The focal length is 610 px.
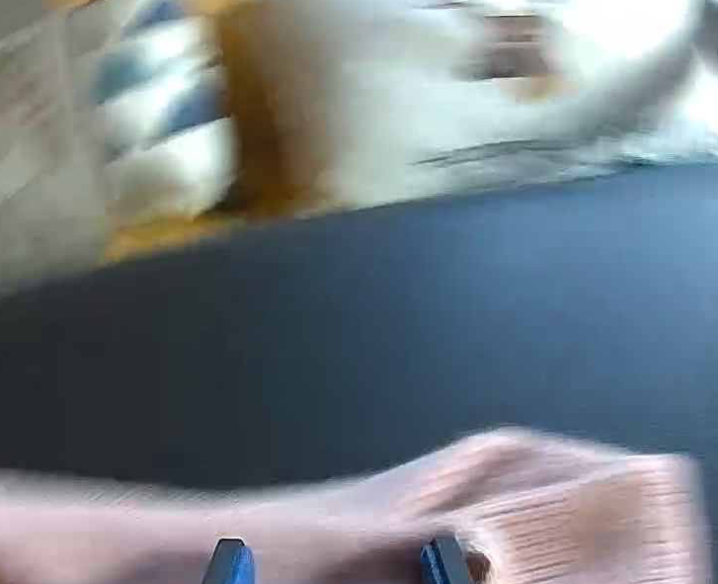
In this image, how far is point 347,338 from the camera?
0.193 meters

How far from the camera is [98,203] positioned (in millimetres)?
659

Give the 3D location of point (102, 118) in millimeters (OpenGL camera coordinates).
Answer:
(-282, 205, -623)

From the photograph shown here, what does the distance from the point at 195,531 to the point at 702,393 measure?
0.451 ft

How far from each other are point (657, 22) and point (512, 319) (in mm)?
552

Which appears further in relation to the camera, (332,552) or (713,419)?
(713,419)

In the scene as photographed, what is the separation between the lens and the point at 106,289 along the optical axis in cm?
25.0

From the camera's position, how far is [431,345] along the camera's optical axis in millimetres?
183

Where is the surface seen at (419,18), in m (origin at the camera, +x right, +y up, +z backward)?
(0.061, 0.275, -0.561)

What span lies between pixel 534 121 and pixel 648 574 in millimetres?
532

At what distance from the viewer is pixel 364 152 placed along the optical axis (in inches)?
23.03

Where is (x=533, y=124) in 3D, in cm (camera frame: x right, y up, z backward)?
(17.2, 17.1, -57.3)

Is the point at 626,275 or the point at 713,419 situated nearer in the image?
the point at 713,419

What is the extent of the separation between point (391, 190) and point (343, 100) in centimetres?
10.3

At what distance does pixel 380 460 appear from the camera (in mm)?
155

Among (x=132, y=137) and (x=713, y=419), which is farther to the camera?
(x=132, y=137)

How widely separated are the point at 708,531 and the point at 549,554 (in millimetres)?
45

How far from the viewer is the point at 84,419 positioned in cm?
19.1

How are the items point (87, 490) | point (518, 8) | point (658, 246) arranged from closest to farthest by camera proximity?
point (87, 490)
point (658, 246)
point (518, 8)

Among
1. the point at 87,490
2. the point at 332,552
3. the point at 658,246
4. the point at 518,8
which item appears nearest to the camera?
the point at 332,552

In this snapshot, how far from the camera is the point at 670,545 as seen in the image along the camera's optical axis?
0.355 feet

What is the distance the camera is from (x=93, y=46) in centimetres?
60.7
